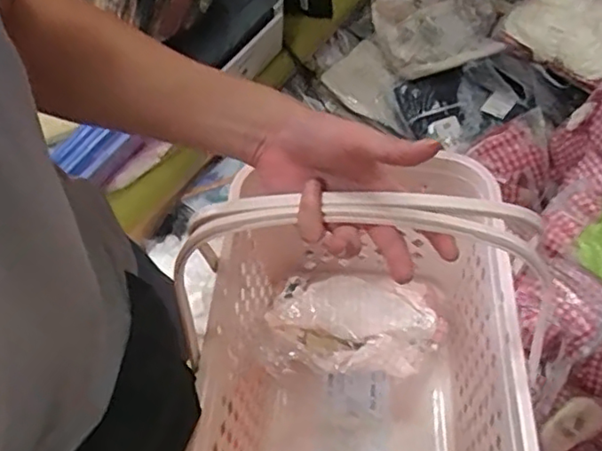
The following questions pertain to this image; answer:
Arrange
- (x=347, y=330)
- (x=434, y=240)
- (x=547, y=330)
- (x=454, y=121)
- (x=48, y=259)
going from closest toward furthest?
(x=48, y=259)
(x=434, y=240)
(x=347, y=330)
(x=547, y=330)
(x=454, y=121)

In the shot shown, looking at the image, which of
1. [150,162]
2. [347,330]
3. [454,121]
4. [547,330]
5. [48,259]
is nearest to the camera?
[48,259]

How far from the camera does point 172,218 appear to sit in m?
1.369

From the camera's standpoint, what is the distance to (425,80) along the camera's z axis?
4.575 ft

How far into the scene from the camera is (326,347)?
2.257ft

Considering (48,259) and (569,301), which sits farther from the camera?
(569,301)

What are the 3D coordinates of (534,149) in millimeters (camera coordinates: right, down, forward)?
(474, -154, 1231)

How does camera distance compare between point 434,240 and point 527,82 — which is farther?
point 527,82

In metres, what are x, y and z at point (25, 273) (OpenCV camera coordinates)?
(-0.141, 0.025, 0.311)

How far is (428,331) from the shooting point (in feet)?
2.269

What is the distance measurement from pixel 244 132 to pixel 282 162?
1.43 inches

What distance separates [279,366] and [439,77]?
0.924 m

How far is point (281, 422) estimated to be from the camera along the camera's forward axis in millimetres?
732

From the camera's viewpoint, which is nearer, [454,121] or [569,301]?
[569,301]

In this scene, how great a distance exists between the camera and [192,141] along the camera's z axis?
1.504 ft

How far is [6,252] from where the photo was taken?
291 mm

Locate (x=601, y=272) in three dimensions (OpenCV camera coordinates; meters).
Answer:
(0.537, 0.083, 1.085)

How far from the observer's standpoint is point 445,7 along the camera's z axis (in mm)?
1461

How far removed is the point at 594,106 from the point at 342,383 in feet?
2.903

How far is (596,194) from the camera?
1146 mm

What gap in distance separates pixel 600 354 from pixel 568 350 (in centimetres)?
16.3

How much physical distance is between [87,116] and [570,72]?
3.977ft

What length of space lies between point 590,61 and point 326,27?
2.031ft
